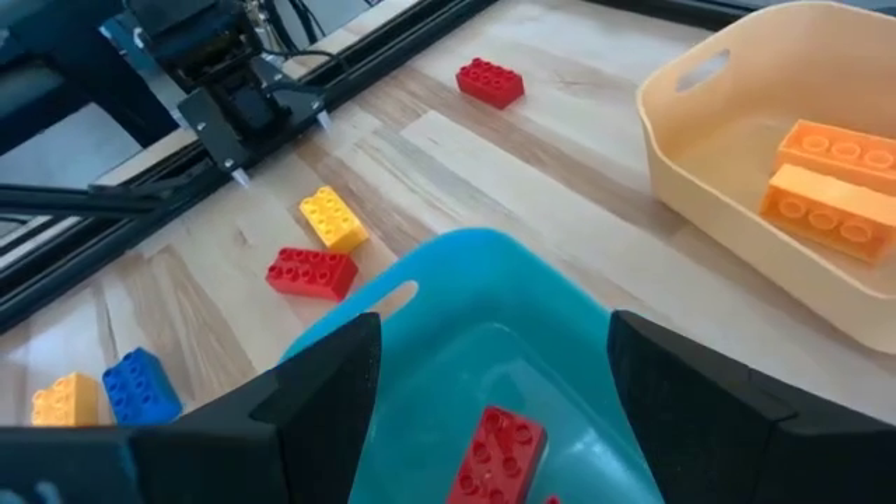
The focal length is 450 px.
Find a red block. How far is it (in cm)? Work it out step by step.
Pixel: (499, 451)
Endpoints: (467, 452), (530, 478)
Span in the image = √((530 − 467)² + (478 − 452)²) = 68 px
Physical span ≈ 3.3 cm
Depth = focal length × physical span ÷ span in the image = 450 × 3.3 ÷ 68 = 21.8 cm
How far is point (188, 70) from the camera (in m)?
0.402
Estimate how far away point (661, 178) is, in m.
0.289
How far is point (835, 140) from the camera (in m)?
0.282
